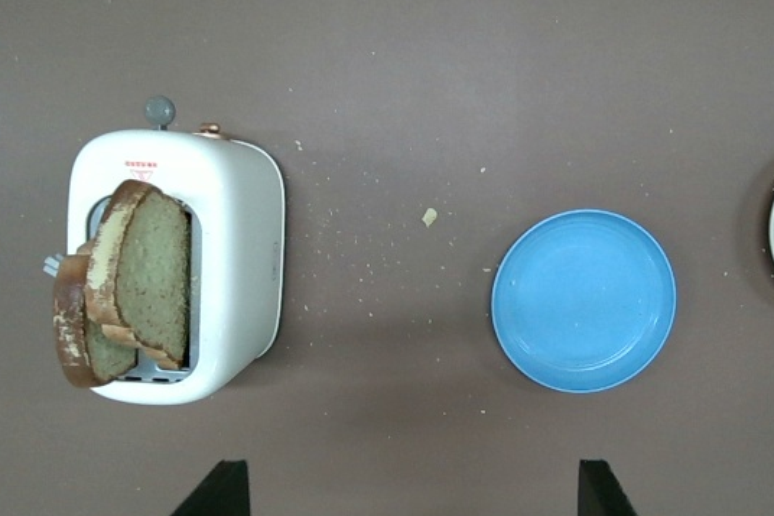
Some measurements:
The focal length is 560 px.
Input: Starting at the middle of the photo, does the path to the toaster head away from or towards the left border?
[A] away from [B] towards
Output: [B]
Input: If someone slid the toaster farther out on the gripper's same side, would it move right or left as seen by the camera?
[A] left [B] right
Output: [A]
